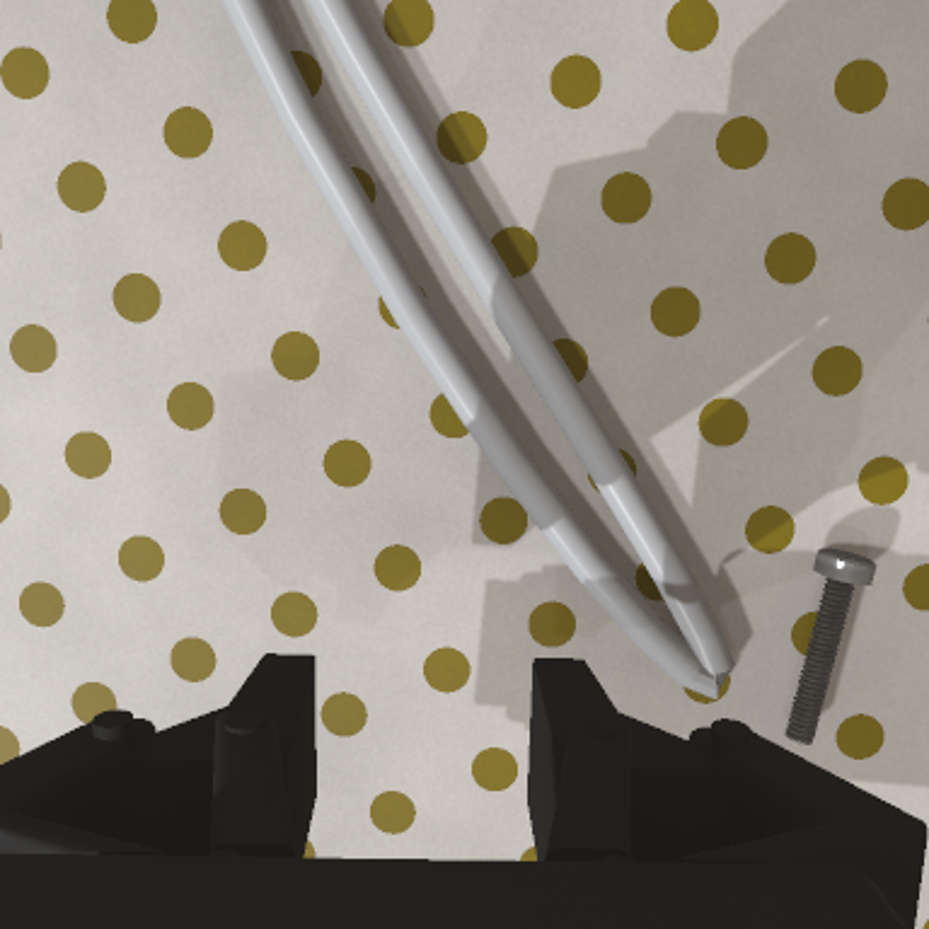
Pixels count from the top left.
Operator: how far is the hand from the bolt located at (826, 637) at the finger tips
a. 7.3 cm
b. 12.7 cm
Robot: a
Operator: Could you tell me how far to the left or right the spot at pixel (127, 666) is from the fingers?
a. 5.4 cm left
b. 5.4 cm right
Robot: a
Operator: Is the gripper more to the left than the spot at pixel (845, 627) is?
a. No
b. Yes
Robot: b
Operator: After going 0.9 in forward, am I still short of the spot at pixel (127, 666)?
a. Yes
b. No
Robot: a
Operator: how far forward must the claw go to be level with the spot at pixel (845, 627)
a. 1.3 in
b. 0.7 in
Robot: a
